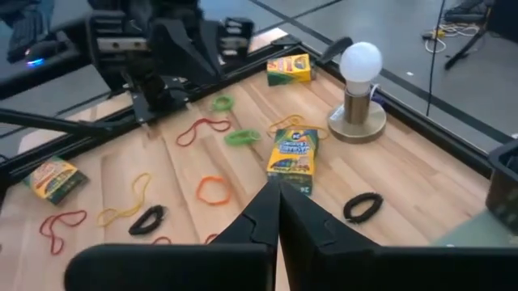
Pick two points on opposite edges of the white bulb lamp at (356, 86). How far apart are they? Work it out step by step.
True span ≈ 15.6 cm
Edges: (356, 44), (356, 142)
Span in the image = 142 - 44 = 98 px
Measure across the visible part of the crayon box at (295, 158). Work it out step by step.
True span ≈ 7.0 cm
Edges: (271, 155), (314, 162)
Span in the image = √((314 - 271)² + (162 - 155)²) = 44 px
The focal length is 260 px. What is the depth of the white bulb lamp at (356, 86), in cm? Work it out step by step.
Depth = focal length × true span / span in the image = 260 × 15.6 / 98 = 41.4 cm
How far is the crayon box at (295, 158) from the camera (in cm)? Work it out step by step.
Depth = focal length × true span / span in the image = 260 × 7.0 / 44 = 41.4 cm
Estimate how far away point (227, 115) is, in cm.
56.3
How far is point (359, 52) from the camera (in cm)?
36.4
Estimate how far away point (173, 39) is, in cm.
25.8
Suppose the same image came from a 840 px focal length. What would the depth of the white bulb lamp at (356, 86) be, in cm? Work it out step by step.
Depth = focal length × true span / span in the image = 840 × 15.6 / 98 = 133.7 cm
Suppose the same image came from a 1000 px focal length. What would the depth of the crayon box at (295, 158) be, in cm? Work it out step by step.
Depth = focal length × true span / span in the image = 1000 × 7.0 / 44 = 159.1 cm
